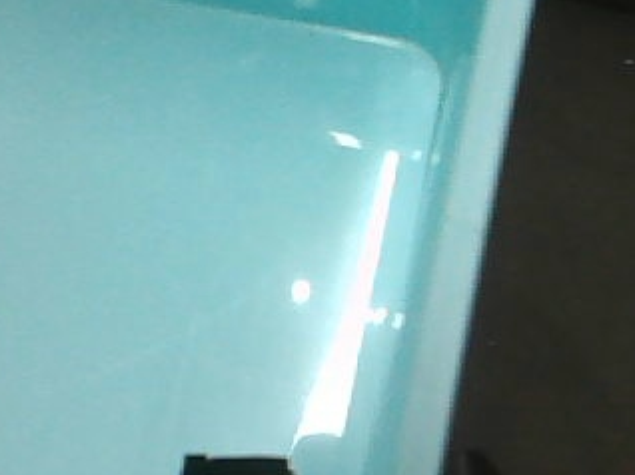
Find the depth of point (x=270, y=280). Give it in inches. 7.9 in.
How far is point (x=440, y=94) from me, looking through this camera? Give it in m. 0.210 m.
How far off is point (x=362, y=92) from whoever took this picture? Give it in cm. 21.3 cm.
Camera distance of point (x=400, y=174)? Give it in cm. 20.5 cm.
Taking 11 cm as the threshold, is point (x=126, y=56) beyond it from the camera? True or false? True.
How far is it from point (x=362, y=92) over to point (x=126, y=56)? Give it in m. 0.052 m.
